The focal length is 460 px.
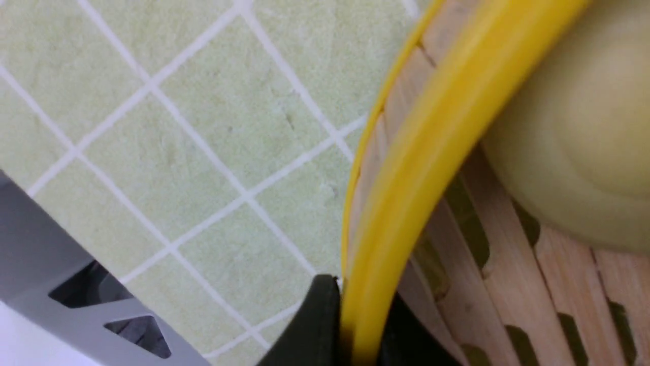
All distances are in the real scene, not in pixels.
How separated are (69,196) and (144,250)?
1.30 inches

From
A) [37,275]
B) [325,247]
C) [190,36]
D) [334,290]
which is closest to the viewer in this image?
[334,290]

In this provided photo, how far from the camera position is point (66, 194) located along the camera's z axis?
17.1 centimetres

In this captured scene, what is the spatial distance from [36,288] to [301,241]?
238mm

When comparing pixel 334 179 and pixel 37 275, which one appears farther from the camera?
pixel 37 275

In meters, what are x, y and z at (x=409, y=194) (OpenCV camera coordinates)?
(0.011, 0.001, 0.070)

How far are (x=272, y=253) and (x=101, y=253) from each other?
2.68 inches

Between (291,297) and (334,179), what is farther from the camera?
(291,297)

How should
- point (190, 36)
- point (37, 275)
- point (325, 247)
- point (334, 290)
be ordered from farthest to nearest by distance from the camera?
1. point (37, 275)
2. point (325, 247)
3. point (190, 36)
4. point (334, 290)

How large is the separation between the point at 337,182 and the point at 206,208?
4.9 cm

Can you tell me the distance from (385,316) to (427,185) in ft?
0.091

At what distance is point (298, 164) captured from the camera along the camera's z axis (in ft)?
0.504

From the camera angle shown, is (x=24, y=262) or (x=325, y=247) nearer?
(x=325, y=247)

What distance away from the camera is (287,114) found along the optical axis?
0.147 metres

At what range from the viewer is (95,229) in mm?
175

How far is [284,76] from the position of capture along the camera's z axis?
0.142m

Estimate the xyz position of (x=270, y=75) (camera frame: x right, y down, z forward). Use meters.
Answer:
(-0.020, -0.036, 0.142)

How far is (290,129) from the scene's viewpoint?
0.149 meters

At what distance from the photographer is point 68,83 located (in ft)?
0.500

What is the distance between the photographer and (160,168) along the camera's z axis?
0.161 m

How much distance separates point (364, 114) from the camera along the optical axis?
0.144 metres

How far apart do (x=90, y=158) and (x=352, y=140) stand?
9.3 cm

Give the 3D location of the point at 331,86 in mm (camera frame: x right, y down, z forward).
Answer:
(-1, -32, 141)
